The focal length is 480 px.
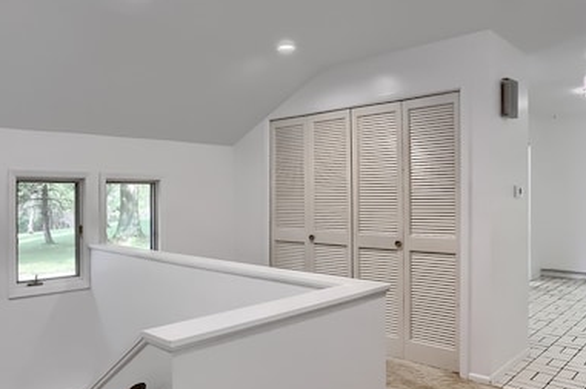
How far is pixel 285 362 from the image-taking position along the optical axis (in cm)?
179

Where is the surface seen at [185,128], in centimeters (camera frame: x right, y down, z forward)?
(-107, -65, 465)

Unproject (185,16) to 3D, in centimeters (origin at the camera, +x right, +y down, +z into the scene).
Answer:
(-71, -117, 310)

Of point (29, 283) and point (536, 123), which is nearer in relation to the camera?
point (29, 283)

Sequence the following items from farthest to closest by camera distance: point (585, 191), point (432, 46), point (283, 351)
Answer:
point (585, 191) > point (432, 46) > point (283, 351)

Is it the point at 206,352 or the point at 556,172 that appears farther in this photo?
the point at 556,172

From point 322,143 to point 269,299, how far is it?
2390 mm

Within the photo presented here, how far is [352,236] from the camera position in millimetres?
4407

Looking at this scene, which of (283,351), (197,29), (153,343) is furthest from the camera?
(197,29)

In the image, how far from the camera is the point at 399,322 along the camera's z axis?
414 centimetres

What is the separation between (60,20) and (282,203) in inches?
109

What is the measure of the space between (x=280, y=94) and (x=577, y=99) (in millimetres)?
4066

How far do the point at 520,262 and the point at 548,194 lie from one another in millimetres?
4287

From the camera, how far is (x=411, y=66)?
4.04 meters

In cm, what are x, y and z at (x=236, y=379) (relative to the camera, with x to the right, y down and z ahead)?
(-19, 61, 159)

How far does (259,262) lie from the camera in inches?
203

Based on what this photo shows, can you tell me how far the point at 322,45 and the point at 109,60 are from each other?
167 cm

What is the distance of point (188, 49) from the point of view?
356 centimetres

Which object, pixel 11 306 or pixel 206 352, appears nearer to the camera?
pixel 206 352

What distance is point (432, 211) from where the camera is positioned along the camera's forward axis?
156 inches

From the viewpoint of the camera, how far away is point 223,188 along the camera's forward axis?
5283 mm

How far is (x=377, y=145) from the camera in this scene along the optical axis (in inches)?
166

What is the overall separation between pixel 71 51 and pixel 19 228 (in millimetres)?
1582
